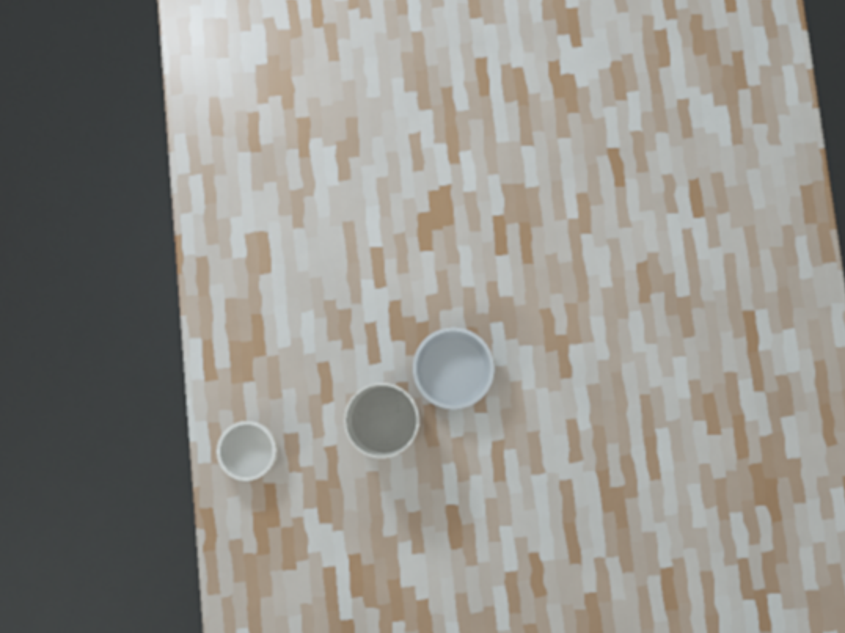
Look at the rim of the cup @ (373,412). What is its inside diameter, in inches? 2.0
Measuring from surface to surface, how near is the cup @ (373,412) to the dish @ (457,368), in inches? 0.3
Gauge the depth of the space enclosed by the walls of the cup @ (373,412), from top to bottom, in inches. 2.1
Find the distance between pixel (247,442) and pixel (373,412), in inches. 3.9
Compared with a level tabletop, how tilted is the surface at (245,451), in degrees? 0
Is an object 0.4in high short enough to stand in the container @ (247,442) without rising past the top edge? yes
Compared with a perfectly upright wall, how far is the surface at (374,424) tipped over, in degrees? 90
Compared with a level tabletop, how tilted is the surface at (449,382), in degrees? 0
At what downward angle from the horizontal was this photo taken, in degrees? 85
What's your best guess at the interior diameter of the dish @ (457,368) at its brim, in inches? 2.2
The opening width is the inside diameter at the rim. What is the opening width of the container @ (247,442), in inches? 1.6
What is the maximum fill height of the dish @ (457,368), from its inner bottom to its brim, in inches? 0.8
